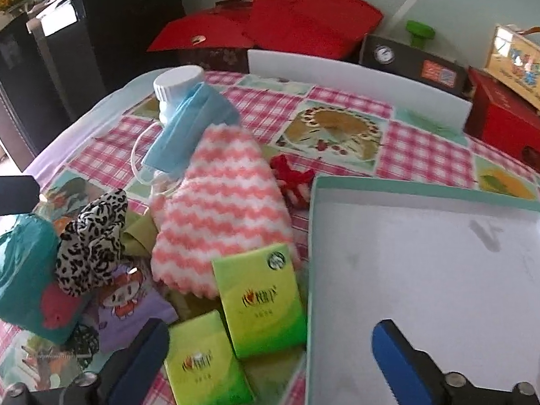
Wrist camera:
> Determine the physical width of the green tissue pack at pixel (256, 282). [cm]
The estimated width of the green tissue pack at pixel (256, 282) is 4.6 cm.
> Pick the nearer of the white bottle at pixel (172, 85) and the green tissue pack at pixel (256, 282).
In this photo, of the white bottle at pixel (172, 85) and the green tissue pack at pixel (256, 282), the one closer to the camera is the green tissue pack.
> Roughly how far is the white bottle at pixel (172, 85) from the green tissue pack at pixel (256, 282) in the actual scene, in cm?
The Euclidean distance from the white bottle at pixel (172, 85) to the green tissue pack at pixel (256, 282) measures 19.0 cm.
